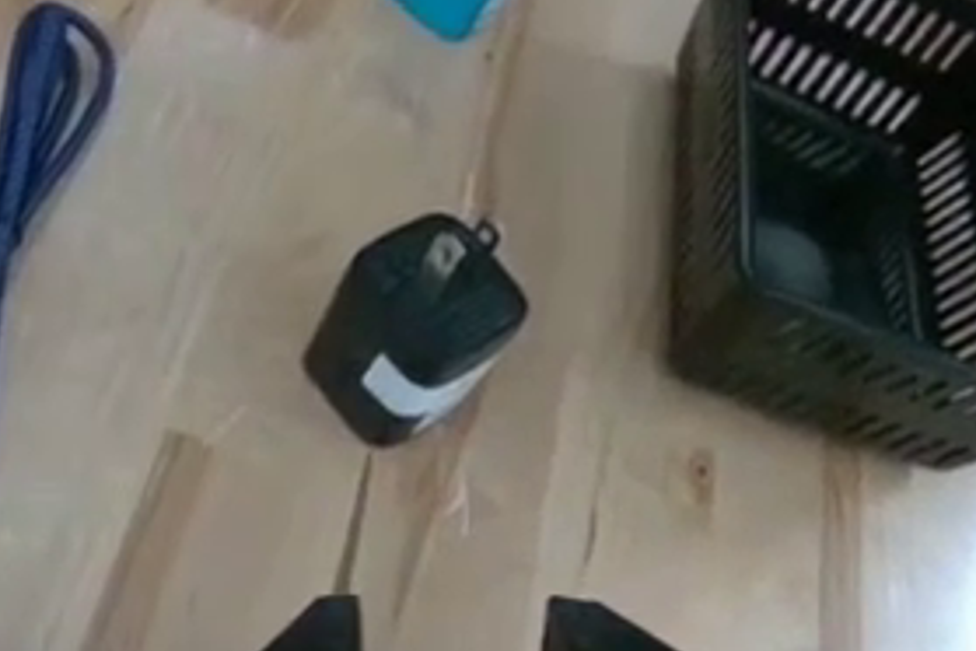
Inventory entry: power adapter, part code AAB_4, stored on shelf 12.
Q: What's the actual width across the small dark charger at pixel <418, 330>?
A: ~51 mm
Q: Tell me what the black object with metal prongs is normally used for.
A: Plugging into an outlet to supply power
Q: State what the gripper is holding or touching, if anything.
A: The gripper isn't holding or touching anything.
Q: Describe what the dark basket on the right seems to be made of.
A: The basket seems to be made of plastic.
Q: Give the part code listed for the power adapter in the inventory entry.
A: The part code listed for the power adapter is AAB_4.
